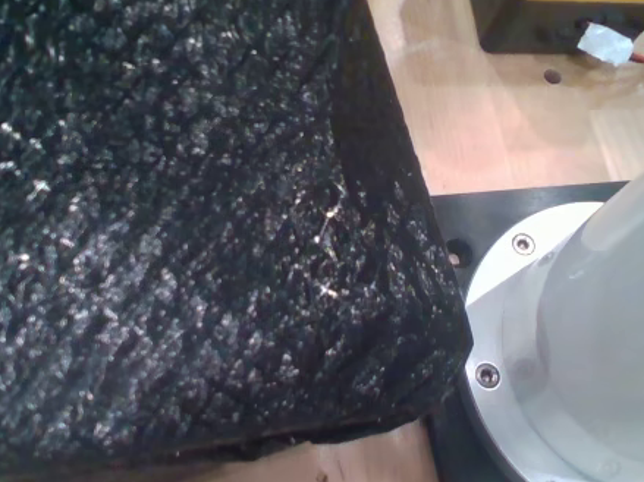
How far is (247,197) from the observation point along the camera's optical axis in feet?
0.715

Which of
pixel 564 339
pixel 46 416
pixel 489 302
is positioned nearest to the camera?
pixel 46 416

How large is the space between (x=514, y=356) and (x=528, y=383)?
0.034 feet

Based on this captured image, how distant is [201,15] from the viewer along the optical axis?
0.242 meters

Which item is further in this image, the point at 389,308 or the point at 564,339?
the point at 564,339

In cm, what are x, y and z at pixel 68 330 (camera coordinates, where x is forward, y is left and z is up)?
(19.5, 5.6, -2.0)

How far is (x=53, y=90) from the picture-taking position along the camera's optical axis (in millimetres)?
220

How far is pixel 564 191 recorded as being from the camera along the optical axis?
34.9 cm

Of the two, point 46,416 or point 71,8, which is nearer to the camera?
point 46,416

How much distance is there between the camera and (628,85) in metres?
0.385

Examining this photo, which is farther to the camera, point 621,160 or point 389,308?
point 621,160

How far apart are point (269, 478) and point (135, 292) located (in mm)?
111

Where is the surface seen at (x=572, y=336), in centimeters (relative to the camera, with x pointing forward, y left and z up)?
(26.7, -7.4, -2.8)

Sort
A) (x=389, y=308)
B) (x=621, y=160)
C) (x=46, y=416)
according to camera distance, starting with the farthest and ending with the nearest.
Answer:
(x=621, y=160)
(x=389, y=308)
(x=46, y=416)

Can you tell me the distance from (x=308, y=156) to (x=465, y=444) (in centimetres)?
12.7

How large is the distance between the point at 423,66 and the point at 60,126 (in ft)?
0.613

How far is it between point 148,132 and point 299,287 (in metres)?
0.054

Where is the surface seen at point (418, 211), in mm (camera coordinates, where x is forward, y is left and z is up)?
(237, -25, 8)

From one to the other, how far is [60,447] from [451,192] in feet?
0.650

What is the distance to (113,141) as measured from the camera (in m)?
0.217

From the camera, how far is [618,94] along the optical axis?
38.2cm

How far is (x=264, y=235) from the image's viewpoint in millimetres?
215

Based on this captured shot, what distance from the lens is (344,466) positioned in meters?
0.295
